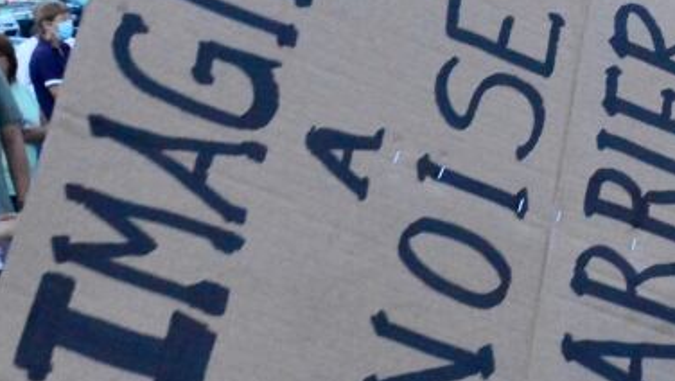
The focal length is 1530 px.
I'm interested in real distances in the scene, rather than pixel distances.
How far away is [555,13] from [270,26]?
344 millimetres

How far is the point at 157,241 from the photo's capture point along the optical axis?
1.60 metres

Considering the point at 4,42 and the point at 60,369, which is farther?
the point at 4,42

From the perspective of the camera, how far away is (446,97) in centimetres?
171

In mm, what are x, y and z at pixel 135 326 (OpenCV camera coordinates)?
(-204, 137, 1574)

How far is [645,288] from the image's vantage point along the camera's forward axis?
5.65 ft

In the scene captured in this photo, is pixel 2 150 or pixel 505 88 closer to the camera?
pixel 505 88

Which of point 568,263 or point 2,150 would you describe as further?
point 2,150

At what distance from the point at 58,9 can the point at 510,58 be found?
306 inches

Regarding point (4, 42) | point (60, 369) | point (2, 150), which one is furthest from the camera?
point (4, 42)

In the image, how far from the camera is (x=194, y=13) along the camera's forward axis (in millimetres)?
1665

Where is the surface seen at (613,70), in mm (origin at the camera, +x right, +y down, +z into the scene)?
(326, -142, 1792)

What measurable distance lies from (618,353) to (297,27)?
1.67ft

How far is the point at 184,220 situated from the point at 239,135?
0.11 meters

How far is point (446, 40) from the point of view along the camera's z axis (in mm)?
1722

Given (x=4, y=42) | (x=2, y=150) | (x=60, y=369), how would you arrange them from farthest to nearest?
(x=4, y=42), (x=2, y=150), (x=60, y=369)

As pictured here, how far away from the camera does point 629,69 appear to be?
180 centimetres

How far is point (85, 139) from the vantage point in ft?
5.29

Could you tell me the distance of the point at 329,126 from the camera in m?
1.66

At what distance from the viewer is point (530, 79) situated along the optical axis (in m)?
1.75

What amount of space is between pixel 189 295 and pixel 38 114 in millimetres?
7270

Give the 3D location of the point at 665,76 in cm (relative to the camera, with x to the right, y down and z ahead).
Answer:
(40, -14, 182)

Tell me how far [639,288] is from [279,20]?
1.66 ft
